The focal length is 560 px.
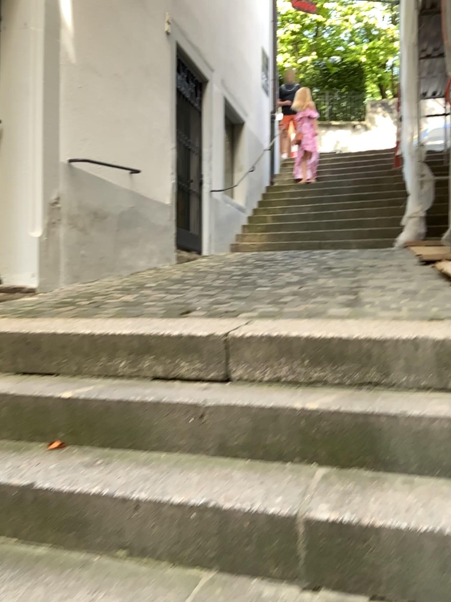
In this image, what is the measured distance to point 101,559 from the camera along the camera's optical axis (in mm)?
1406

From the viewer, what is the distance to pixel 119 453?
1696mm

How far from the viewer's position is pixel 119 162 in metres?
4.68

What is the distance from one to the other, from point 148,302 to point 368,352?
1.42 metres

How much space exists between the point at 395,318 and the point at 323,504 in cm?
88

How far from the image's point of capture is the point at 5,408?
6.19ft

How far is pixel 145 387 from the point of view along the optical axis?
179 cm

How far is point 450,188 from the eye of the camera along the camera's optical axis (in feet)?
13.1

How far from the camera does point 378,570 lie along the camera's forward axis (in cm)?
122

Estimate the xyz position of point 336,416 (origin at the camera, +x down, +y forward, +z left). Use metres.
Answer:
(0.31, 1.52, -0.30)

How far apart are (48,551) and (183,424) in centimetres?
48

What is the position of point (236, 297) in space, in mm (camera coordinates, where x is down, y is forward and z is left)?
(-19, 2840, -53)

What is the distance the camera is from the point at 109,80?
4.53 meters

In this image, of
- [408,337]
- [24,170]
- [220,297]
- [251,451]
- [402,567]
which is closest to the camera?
[402,567]

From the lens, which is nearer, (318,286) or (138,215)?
(318,286)

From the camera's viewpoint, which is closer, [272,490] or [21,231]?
[272,490]

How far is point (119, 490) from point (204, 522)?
0.79 feet

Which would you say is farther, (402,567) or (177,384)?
(177,384)

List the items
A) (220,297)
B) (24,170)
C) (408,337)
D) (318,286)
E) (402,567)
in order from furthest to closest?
(24,170)
(318,286)
(220,297)
(408,337)
(402,567)

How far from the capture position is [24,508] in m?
1.50

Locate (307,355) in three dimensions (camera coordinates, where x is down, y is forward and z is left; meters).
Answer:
(0.17, 1.81, -0.26)

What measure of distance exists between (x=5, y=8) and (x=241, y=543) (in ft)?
12.1

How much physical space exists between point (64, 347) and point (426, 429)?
1.31 m
